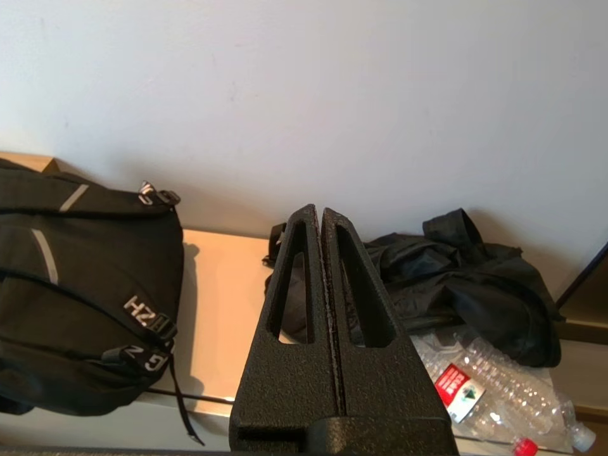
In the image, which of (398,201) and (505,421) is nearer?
(505,421)

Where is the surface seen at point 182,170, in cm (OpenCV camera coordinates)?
(-22.2, -10.6, 74.6)

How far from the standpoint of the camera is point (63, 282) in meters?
0.476

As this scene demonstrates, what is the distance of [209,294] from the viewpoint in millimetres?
740

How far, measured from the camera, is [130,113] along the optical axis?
26.35 inches

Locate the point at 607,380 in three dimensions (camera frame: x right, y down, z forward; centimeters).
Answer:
(78.7, 39.6, 109.2)

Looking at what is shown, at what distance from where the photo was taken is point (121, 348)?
0.474m

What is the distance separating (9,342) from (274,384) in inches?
20.20

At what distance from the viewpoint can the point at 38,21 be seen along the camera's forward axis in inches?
22.71

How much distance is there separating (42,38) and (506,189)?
0.764 m

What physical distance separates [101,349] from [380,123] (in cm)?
49.7

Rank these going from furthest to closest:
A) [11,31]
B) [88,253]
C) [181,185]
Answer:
1. [181,185]
2. [11,31]
3. [88,253]

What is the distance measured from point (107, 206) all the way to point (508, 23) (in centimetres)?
59.0

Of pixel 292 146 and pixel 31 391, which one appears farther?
pixel 292 146

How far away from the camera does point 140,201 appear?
2.121 feet

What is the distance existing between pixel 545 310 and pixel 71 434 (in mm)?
856

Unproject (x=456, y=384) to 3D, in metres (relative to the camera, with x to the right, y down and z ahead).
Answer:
(0.223, 0.229, 0.607)

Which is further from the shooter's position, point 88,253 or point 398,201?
point 398,201

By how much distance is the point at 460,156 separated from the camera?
66.3cm

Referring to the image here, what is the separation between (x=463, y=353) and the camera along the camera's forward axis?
65.7 cm

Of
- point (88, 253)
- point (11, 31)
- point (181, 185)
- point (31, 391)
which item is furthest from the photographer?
point (181, 185)

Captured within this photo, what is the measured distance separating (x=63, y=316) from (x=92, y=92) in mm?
372

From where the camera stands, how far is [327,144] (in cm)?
67.6
